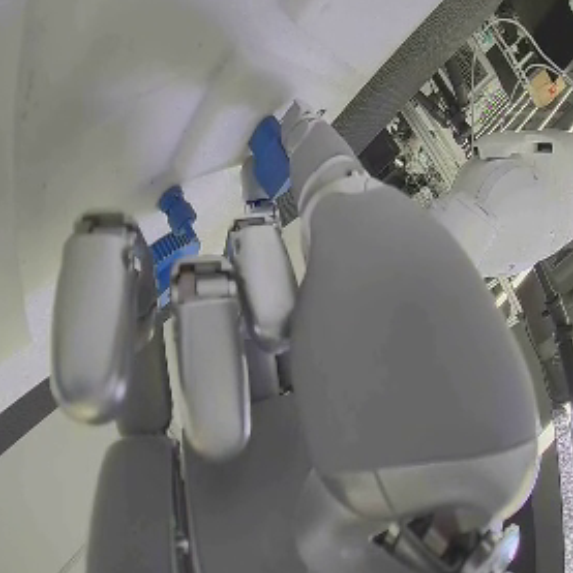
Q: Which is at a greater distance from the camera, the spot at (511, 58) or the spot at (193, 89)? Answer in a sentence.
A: The spot at (511, 58), it's more distant.
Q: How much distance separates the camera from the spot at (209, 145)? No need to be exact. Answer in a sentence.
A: I'd estimate 5 in.
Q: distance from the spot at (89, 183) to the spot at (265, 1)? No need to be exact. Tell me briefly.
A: Just about 3 in.
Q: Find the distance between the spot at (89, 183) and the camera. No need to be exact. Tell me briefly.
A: Estimated at 3 in.
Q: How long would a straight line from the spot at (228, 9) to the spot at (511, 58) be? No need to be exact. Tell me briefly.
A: Close to 176 in.
